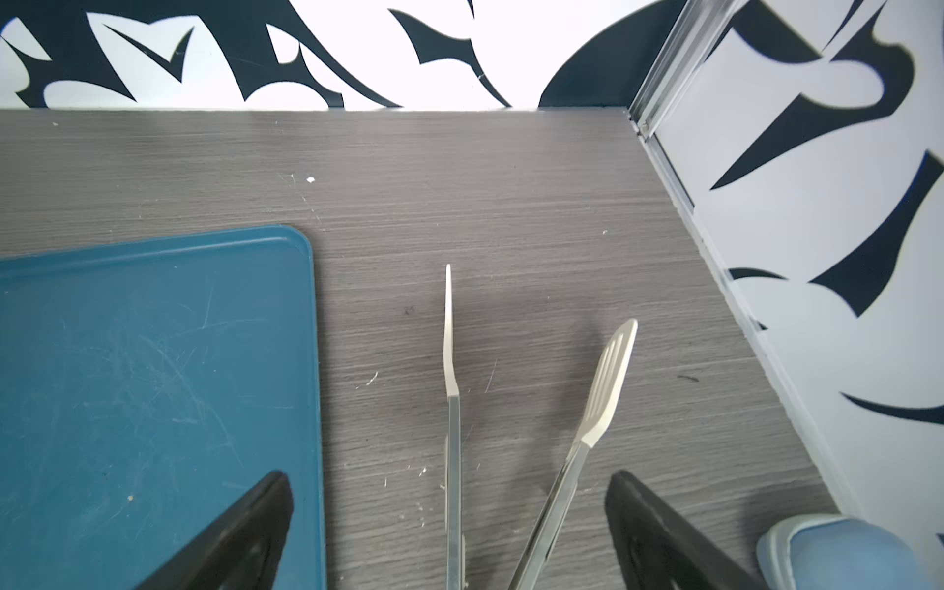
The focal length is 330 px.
1. What's the lateral misalignment of the blue tray at (159, 349) relative to the jaws? In centimetres, please. Answer in JSON. Positive means right.
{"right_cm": -21.1}
2. How far forward of the tool tip is the blue tray at (159, 349), along the tool axis? In centimetres, please. Answer in JSON.
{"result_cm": 14.3}
